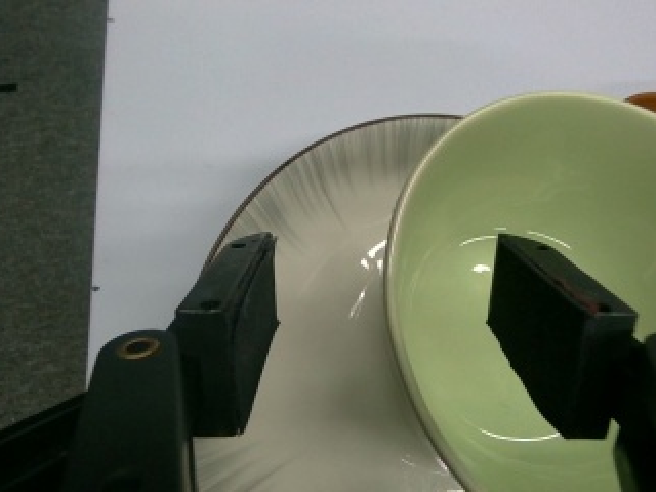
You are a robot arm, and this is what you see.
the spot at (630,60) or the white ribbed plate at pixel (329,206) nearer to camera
The white ribbed plate at pixel (329,206) is closer to the camera.
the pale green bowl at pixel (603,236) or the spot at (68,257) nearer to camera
The pale green bowl at pixel (603,236) is closer to the camera.
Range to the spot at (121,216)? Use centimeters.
Roughly 17.8 cm from the viewpoint.
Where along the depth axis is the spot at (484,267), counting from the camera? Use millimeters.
The spot at (484,267) sits about 177 mm away.
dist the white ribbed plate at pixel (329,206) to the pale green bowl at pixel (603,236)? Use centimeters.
They're about 10.1 cm apart.
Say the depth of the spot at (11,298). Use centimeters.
That's 84.4 cm.
